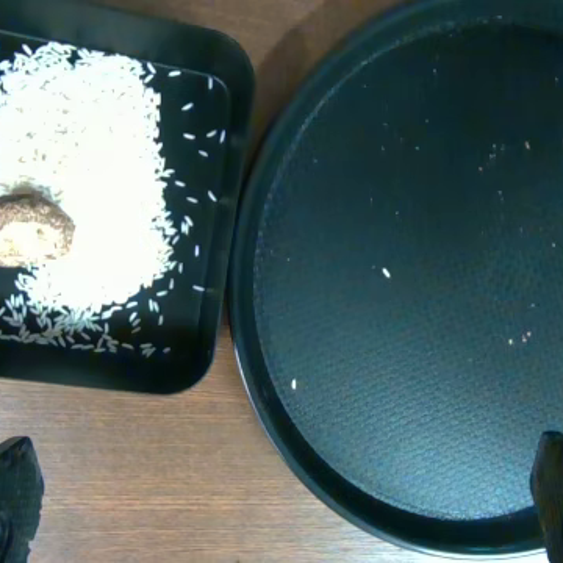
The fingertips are 8.5 inches off the table.
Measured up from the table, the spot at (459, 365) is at 0.0 inches.
